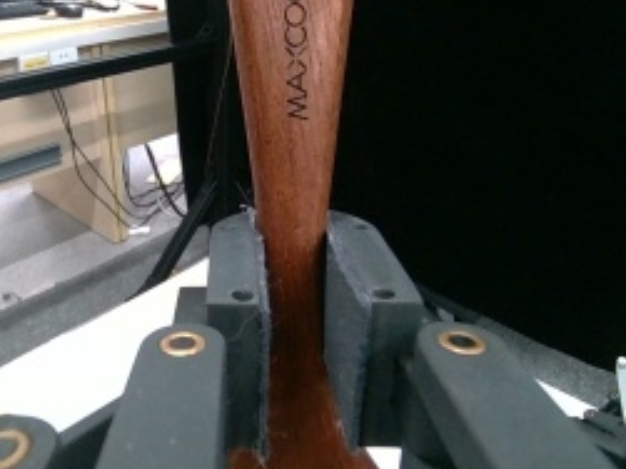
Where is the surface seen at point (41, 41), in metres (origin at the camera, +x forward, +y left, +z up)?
(1.246, 0.671, 0.479)

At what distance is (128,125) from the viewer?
1621mm

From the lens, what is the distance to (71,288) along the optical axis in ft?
5.00

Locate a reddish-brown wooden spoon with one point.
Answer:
(290,116)

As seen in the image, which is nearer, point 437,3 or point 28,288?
point 437,3

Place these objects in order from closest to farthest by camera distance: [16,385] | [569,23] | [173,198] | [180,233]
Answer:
[16,385] < [569,23] < [180,233] < [173,198]

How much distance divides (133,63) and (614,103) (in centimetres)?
94.4

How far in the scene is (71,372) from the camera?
0.50 metres

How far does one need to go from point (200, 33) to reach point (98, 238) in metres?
0.82

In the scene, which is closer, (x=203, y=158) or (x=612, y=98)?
(x=612, y=98)

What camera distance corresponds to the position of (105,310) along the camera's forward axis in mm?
1461

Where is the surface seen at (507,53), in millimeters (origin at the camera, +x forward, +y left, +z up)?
(798, -266, 253)

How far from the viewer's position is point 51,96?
4.547ft

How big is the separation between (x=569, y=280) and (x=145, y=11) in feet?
4.35

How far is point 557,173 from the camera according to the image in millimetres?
827

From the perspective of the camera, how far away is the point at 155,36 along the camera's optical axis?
4.933ft

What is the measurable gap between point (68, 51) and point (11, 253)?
28.14 inches

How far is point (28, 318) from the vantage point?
1395 mm
